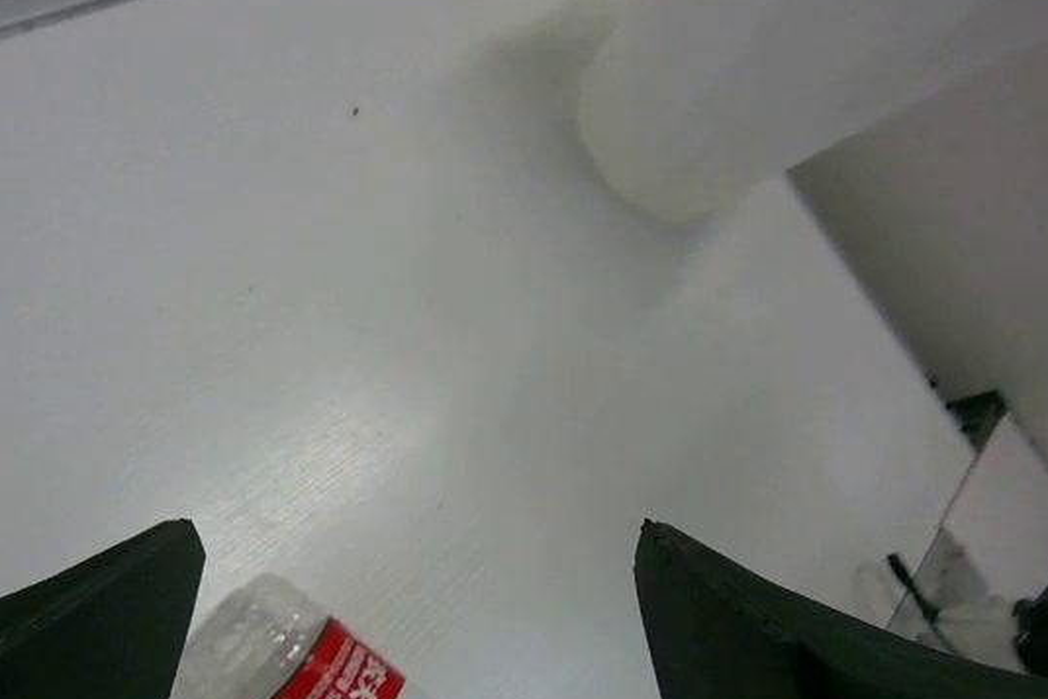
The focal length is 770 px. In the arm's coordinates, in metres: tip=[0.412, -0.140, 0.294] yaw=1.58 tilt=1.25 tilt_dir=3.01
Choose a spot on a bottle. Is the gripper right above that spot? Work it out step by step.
Bottle: pixel (269, 658)
Going straight down, the gripper lands at: (224, 650)
Offset right in the picture ≈ 0.019 m
Offset up in the picture ≈ -0.004 m
Picture right, in the arm's axes = (cos(yaw), sin(yaw)) = (cos(1.58), sin(1.58)) = (-0.009, 1.000)
Picture up, in the arm's axes = (-sin(yaw), cos(yaw)) = (-1.000, -0.009)
Move = offset right × picture right + offset up × picture up = 0.019 × (-0.009, 1.000) + (-0.004) × (-1.000, -0.009) = (0.004, 0.019) m
Target = tip + move = (0.412, -0.140) + (0.004, 0.019) = (0.416, -0.121) m
Distance to move = √(0.004² + 0.019²) = 0.019 m
Lined up (within 0.02 m)? 0.019 < 0.02, so yes
